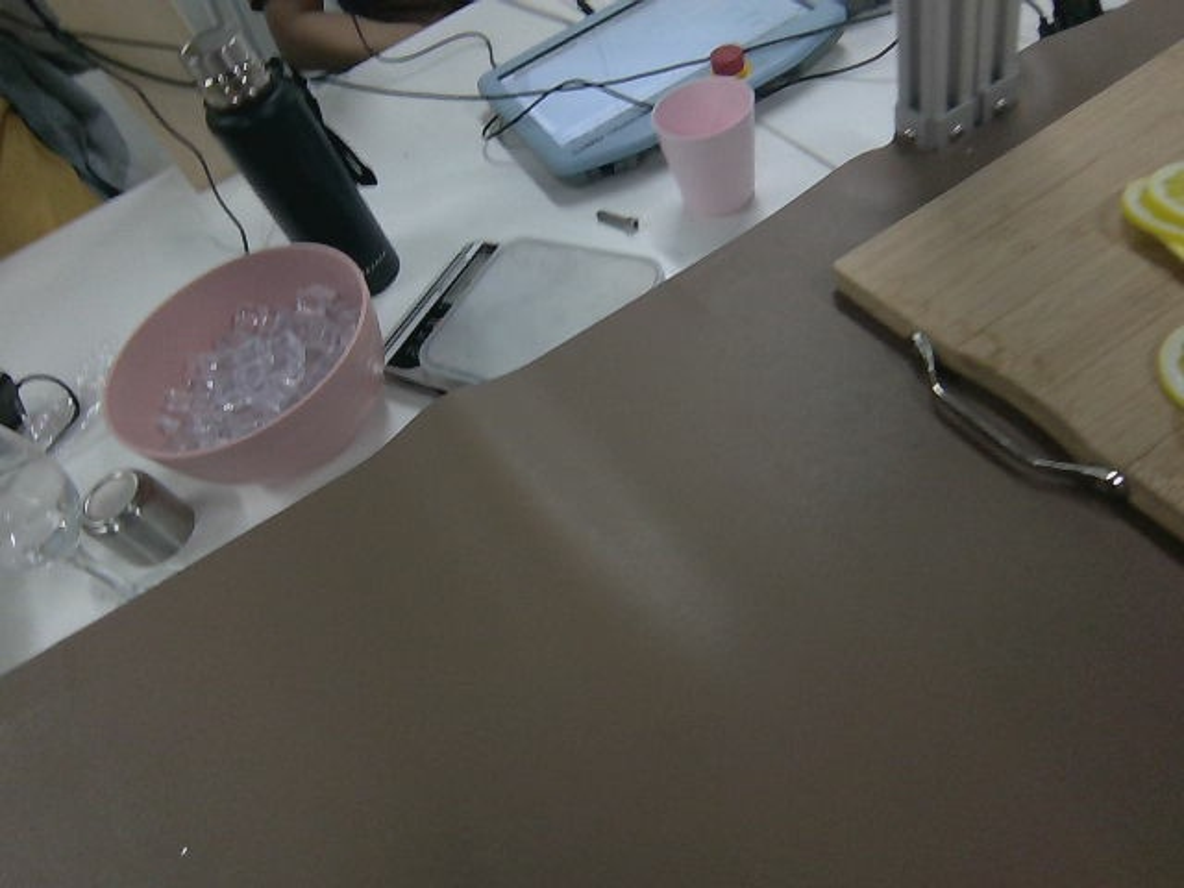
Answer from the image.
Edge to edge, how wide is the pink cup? 2.4 inches.
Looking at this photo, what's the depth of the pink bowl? 22.7 inches.
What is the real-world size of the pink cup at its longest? 3.9 inches.
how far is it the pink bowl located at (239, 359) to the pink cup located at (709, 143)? 13.5 inches.
